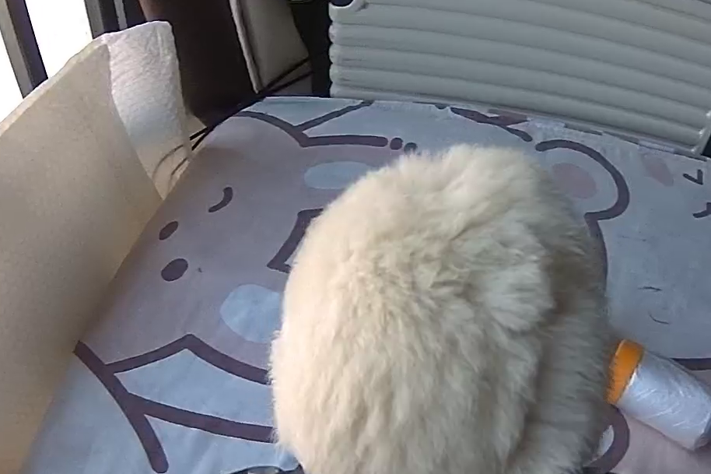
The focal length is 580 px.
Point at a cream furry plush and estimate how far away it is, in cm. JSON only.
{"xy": [440, 352], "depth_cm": 10.6}
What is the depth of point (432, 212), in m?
0.121
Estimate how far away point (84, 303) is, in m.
0.419
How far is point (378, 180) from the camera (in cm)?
13.2
